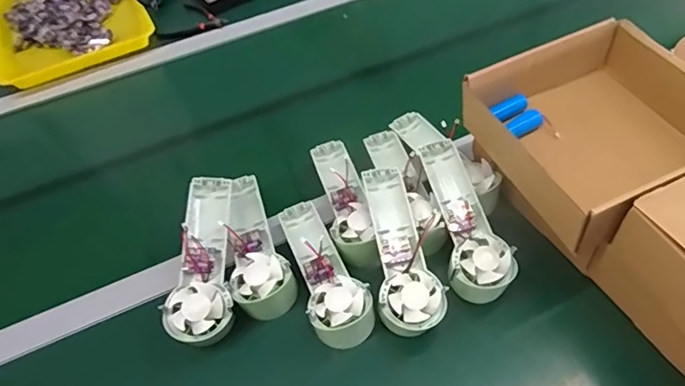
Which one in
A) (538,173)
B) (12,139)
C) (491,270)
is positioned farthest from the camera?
(12,139)

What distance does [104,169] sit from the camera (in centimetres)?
69.9

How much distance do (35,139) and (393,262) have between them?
66.6 cm

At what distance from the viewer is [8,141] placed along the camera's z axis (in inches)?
33.02

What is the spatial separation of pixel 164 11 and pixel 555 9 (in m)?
0.67

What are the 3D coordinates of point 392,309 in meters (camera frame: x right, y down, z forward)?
(0.048, 0.108, 0.455)

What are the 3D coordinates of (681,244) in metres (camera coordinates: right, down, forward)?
(0.253, 0.038, 0.346)

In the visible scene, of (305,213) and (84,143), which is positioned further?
(84,143)

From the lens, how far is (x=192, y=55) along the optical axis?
862 millimetres

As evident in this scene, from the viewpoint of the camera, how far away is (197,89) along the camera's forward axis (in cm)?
86.5

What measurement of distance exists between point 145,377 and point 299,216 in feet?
0.74

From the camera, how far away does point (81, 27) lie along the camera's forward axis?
89.7cm

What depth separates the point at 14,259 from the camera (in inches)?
26.63

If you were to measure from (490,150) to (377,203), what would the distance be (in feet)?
0.46

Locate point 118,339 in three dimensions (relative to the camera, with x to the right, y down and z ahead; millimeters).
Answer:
(-233, 154, 540)

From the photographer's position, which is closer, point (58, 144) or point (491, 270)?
point (491, 270)

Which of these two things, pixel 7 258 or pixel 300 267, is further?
pixel 7 258

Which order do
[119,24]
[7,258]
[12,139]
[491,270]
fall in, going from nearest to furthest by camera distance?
[491,270] → [7,258] → [12,139] → [119,24]

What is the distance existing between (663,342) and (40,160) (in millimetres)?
920

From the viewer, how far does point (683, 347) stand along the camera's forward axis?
431mm

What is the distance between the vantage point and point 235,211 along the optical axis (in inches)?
22.83

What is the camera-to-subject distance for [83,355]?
1.760 feet

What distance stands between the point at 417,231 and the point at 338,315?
0.12 metres
